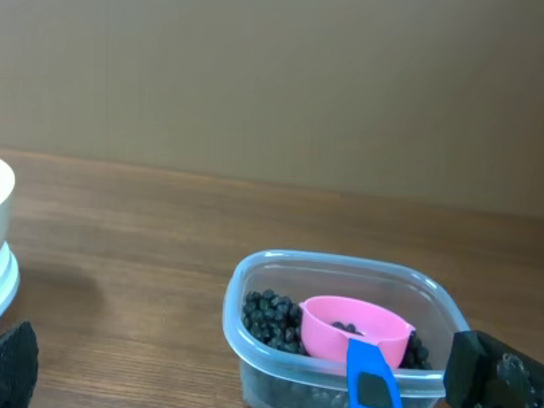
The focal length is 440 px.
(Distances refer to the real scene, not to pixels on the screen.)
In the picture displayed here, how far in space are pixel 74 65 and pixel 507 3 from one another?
1.820 ft

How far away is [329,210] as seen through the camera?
23.14 inches

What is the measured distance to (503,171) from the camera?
633mm

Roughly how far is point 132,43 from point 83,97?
0.10 metres

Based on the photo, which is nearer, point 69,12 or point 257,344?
point 257,344

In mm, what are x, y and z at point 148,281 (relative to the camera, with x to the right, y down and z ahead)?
(-115, 72, 402)

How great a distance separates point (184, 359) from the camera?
1.074 ft

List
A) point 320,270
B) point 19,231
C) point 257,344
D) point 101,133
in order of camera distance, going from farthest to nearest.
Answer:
point 101,133 → point 19,231 → point 320,270 → point 257,344

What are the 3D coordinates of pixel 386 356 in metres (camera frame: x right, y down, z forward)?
(0.070, 0.094, 0.275)

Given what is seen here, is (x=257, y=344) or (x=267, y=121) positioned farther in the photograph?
(x=267, y=121)

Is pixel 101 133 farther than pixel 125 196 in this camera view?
Yes

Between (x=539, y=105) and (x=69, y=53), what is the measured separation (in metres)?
0.63

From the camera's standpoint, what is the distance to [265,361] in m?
0.25

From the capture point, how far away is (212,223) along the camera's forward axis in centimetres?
51.3

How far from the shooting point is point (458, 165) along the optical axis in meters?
0.63

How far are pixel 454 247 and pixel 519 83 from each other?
9.21 inches

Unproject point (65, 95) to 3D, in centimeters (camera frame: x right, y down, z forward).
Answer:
(-28.7, -15.0, 58.4)

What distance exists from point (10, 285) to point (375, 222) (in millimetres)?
419

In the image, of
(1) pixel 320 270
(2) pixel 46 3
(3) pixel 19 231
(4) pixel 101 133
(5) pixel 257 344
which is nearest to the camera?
(5) pixel 257 344

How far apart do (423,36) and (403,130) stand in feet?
0.41

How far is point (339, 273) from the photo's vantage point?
1.134 feet

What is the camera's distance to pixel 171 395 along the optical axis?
0.30 meters

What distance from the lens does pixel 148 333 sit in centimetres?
34.5
